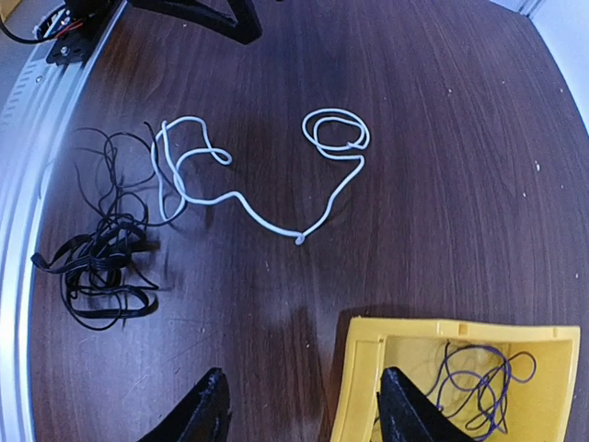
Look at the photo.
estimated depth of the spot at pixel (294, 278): 23 centimeters
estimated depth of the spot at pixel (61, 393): 18 centimeters
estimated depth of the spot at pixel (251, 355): 21 centimeters
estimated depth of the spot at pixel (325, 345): 22 centimeters
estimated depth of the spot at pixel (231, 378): 21 centimeters
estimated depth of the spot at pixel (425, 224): 26 centimeters
